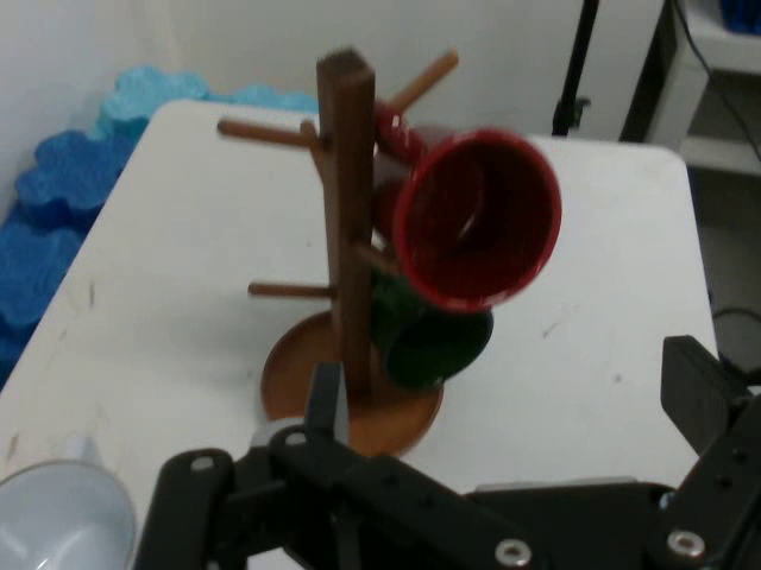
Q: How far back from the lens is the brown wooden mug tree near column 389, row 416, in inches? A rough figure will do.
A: Roughly 22 in.
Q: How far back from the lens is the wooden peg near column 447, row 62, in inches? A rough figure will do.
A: Roughly 15 in.
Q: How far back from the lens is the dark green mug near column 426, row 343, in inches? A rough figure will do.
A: Roughly 22 in.
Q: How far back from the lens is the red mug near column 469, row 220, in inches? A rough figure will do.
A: Roughly 19 in.
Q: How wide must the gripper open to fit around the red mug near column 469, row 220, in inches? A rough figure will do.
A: Roughly 4 in.
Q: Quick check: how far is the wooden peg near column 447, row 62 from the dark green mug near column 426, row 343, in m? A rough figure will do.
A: Close to 0.24 m.
